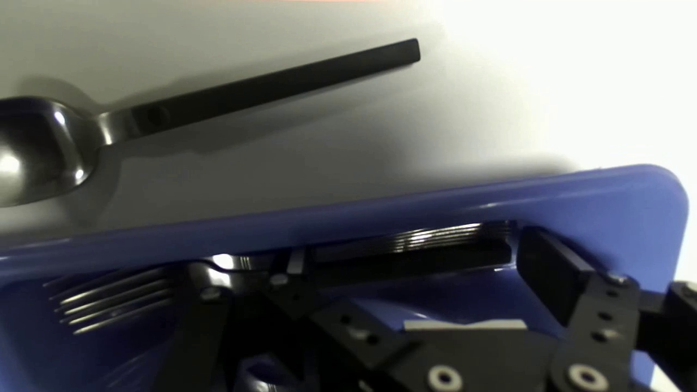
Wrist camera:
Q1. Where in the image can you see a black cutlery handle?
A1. (436, 262)

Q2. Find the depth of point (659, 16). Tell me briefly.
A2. I'd estimate 0.152 m.

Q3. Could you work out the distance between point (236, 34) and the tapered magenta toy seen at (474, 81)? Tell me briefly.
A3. I can't answer that: there isn't a tapered magenta toy in the photo.

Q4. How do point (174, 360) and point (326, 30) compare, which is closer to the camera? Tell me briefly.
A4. Point (174, 360) is nearer the lens.

